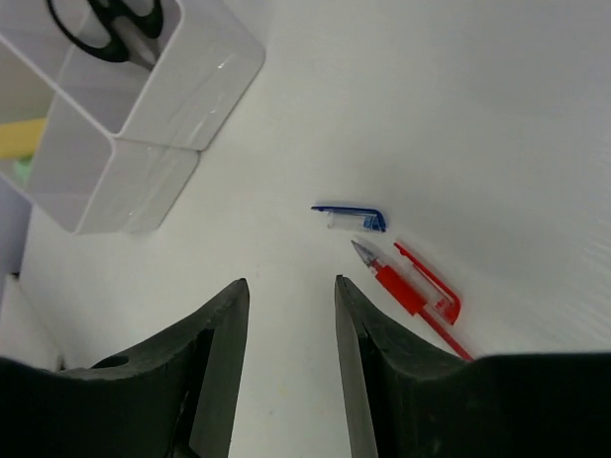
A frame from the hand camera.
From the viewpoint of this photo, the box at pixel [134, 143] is 25.3 centimetres away.
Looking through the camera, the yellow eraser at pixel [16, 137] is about 26.5 centimetres away.
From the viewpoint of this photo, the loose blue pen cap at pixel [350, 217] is 23.1 centimetres away.
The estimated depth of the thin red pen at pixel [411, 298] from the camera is 20.4 centimetres.
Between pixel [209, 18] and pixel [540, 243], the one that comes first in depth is pixel [540, 243].
